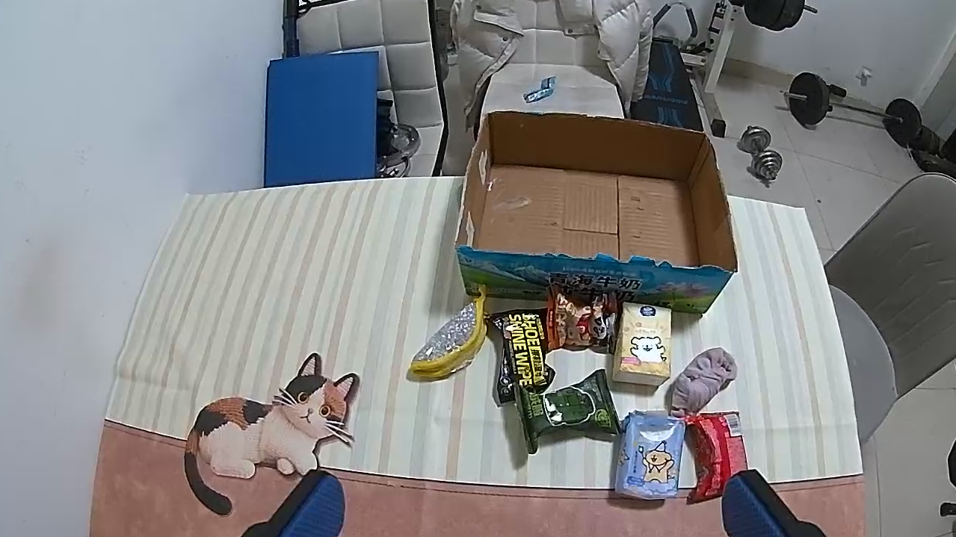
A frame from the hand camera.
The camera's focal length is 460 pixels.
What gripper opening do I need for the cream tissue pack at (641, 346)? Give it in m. It measures about 0.06 m.
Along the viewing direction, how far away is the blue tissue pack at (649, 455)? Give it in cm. Its depth is about 47 cm.
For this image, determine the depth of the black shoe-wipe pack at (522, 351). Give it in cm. It's about 52 cm away.
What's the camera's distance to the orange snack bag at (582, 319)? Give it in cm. The depth is 52 cm.
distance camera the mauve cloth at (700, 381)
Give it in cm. It's about 50 cm away.
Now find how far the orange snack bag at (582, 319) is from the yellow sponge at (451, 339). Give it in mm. Roughly 152 mm in a straight line.
